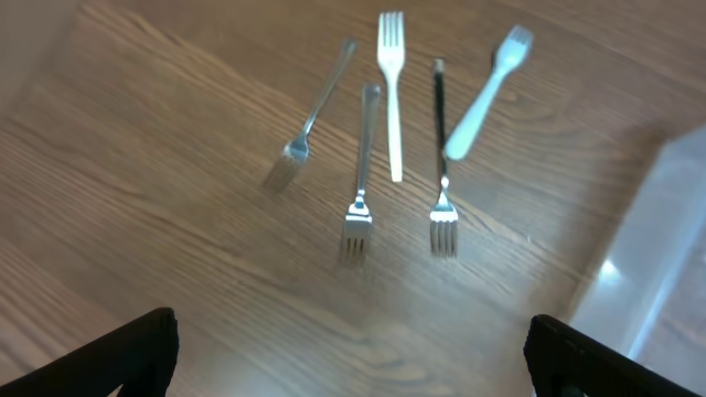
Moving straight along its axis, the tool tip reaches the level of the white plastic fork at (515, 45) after 326mm.
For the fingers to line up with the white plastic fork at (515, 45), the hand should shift 165mm right.
